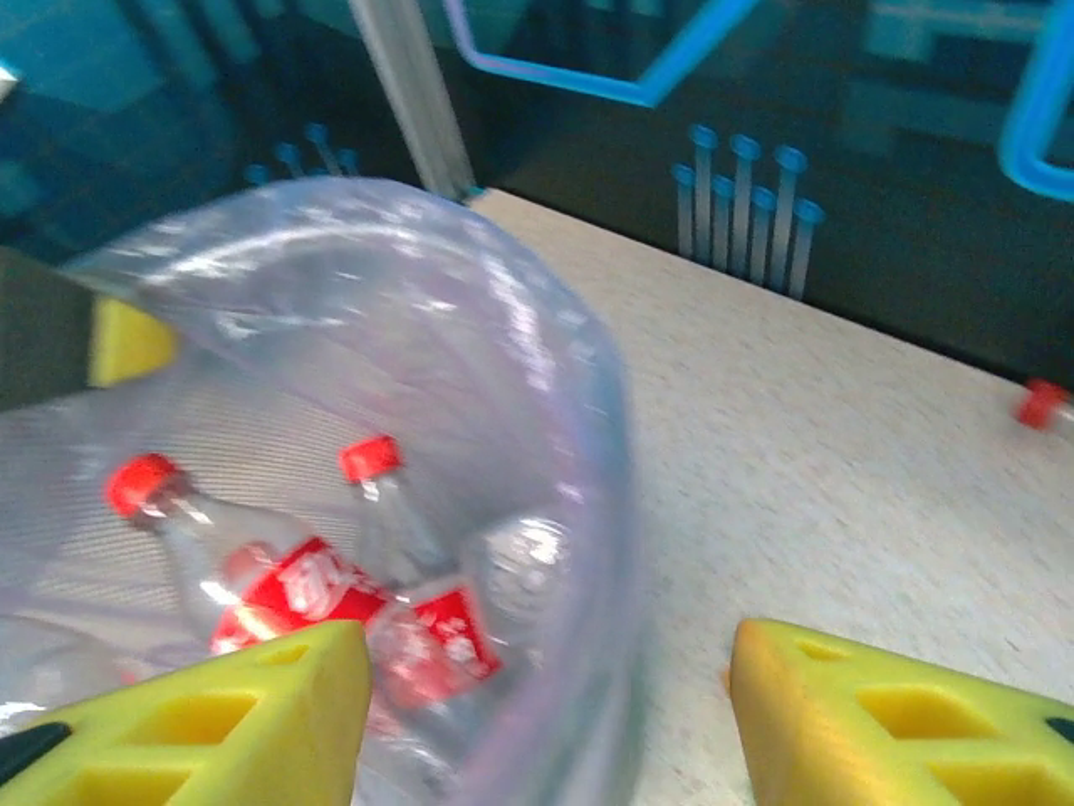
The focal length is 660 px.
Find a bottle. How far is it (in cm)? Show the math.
Location: (420, 566)
Endpoints: (354, 445), (478, 682)
Span in the image = √((478 - 354)² + (682 - 445)²) = 267 px
True span ≈ 13.0 cm
Depth = focal length × true span / span in the image = 660 × 13.0 / 267 = 32.1 cm
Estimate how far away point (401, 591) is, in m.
0.309
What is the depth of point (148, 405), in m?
0.281
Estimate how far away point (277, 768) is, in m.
0.063
